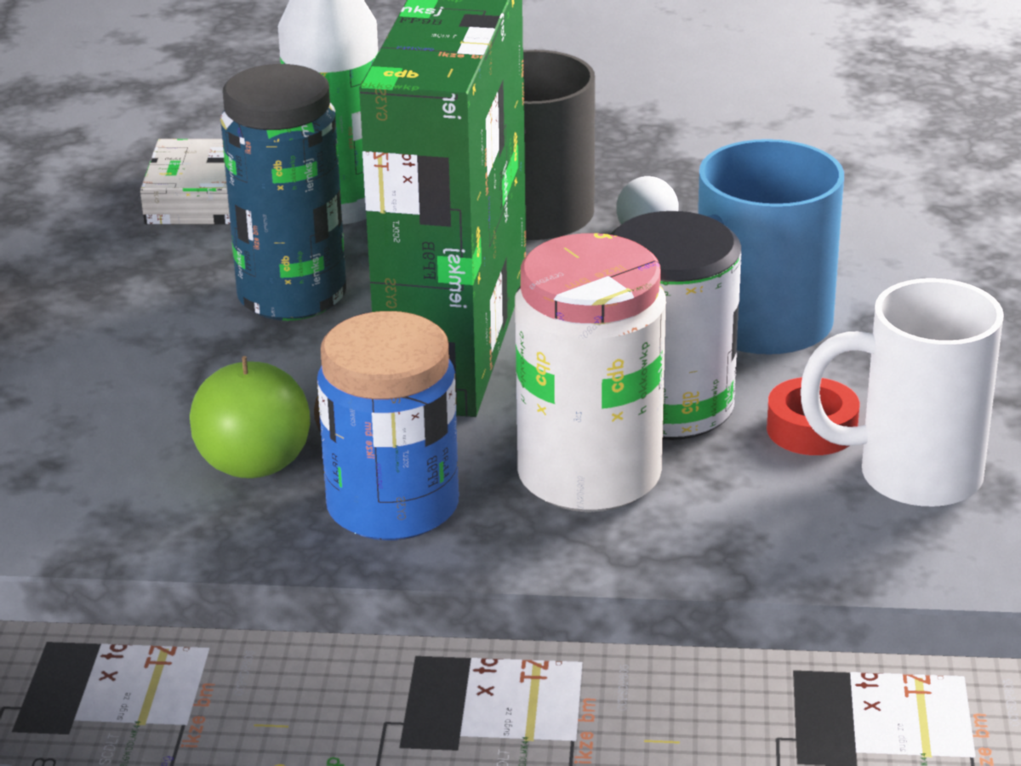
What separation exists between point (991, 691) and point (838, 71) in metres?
0.896

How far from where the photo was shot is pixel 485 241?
4.173ft

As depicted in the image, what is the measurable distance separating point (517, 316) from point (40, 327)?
35.7 cm

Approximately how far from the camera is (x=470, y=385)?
1281 mm

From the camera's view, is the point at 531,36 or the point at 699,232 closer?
the point at 699,232

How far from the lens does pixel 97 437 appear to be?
1.282 metres

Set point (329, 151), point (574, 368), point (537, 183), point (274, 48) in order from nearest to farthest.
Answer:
point (574, 368)
point (329, 151)
point (537, 183)
point (274, 48)

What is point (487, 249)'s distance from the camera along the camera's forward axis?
1282 mm

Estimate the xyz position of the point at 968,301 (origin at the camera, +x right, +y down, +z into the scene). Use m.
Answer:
(0.244, -0.043, 1.209)

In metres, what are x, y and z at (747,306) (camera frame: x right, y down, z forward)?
(0.139, -0.045, 1.330)

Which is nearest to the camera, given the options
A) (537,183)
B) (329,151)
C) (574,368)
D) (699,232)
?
(574,368)

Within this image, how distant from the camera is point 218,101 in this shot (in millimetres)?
1643

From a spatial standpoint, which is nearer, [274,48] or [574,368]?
[574,368]

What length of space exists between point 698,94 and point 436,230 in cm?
46.5

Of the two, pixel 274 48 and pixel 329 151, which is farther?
pixel 274 48

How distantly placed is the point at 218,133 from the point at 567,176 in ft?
0.953

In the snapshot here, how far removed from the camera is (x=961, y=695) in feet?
7.637

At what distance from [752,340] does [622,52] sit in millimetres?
430

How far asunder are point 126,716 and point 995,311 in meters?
1.359

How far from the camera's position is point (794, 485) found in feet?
4.043

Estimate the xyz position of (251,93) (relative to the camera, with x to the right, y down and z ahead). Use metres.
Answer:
(-0.151, -0.169, 1.321)

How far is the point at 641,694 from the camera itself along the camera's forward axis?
233.8 centimetres

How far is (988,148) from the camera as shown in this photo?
61.52 inches
